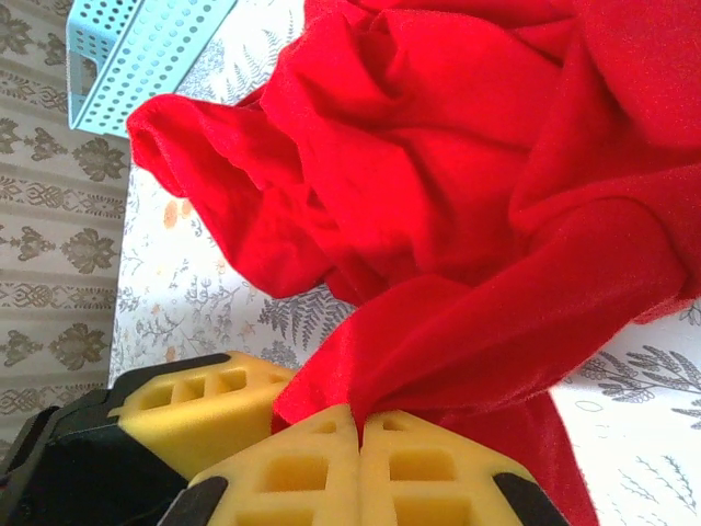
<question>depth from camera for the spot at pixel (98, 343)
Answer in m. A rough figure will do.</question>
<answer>Close to 0.64 m.</answer>
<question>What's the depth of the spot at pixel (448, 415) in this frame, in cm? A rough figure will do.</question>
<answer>Roughly 10 cm from the viewpoint.</answer>
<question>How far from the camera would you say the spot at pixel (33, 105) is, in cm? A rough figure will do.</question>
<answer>It's 59 cm away.</answer>
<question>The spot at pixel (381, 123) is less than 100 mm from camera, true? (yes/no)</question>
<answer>No.</answer>
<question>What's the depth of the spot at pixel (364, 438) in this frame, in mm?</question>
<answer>Its depth is about 75 mm.</answer>
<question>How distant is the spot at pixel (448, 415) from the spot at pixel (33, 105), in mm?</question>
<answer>It's about 729 mm.</answer>
